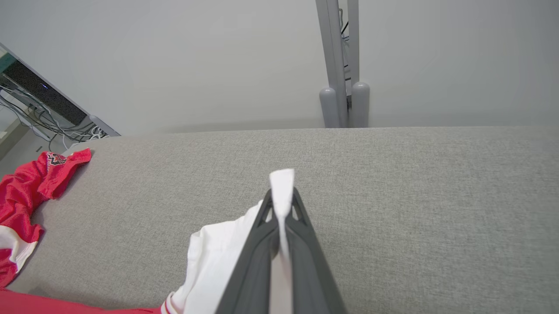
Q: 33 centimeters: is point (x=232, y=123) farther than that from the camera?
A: yep
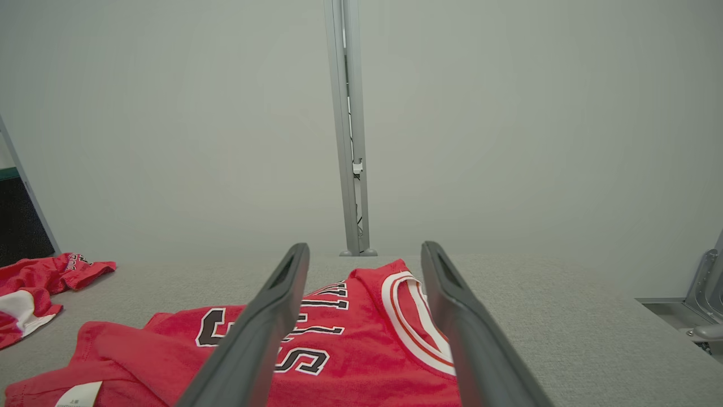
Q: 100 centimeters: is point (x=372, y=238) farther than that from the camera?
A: nope
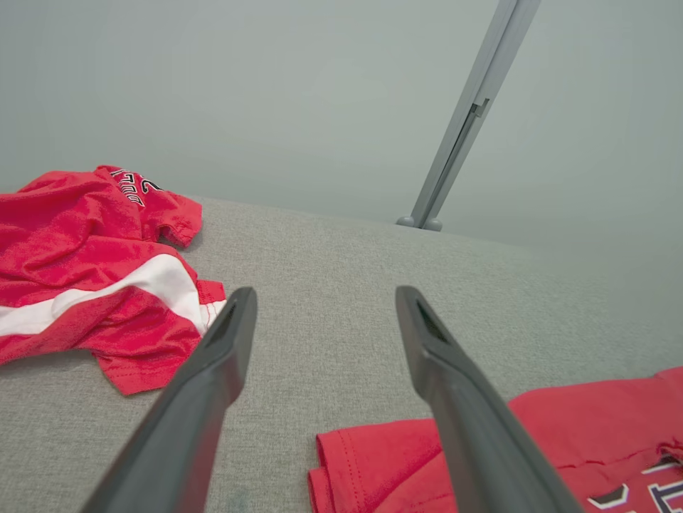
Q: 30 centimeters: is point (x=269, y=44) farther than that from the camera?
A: yep
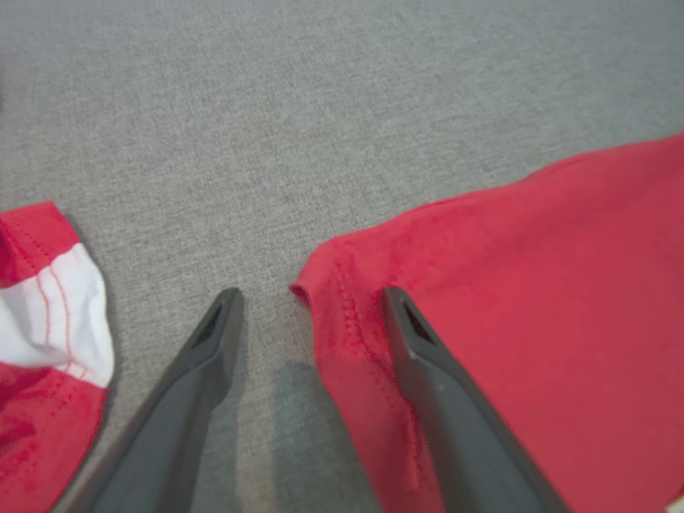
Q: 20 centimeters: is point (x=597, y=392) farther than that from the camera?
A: nope
